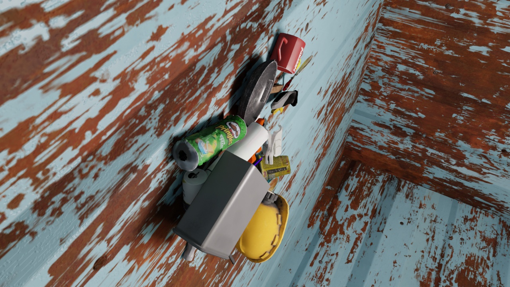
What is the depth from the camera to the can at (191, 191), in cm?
90.6
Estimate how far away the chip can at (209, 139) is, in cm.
87.3
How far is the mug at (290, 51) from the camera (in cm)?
108.3
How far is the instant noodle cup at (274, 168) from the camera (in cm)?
132.3
